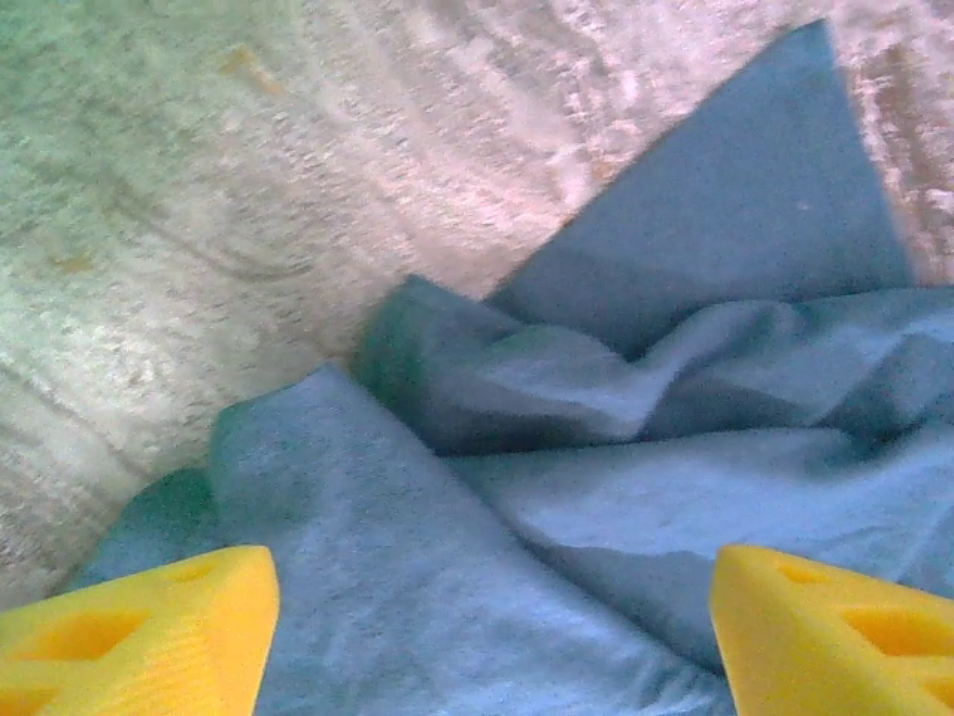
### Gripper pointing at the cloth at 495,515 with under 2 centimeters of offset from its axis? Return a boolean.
false

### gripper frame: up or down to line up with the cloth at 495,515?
down

